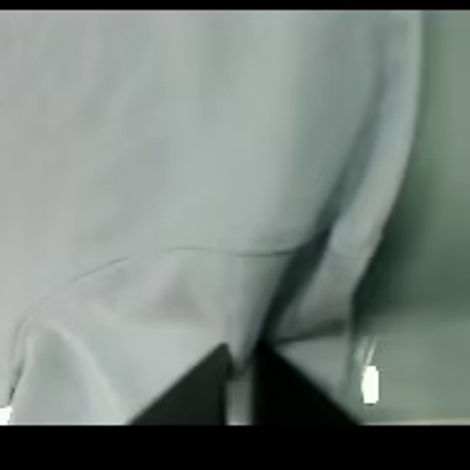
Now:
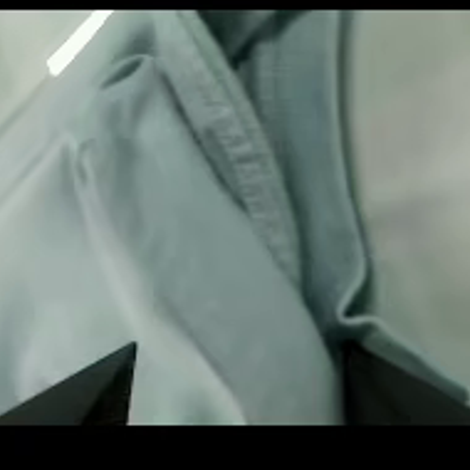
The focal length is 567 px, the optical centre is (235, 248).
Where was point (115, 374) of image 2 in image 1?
on the gripper
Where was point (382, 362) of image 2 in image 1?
on the gripper
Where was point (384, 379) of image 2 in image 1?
on the gripper
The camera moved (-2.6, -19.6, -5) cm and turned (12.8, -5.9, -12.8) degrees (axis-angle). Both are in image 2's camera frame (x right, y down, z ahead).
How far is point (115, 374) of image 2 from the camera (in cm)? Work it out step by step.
In image 1: it moves with the camera, so can't triangulate
Depth ≈ 16.6 cm
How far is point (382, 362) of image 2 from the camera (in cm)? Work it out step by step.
In image 1: it moves with the camera, so can't triangulate
Depth ≈ 17.5 cm
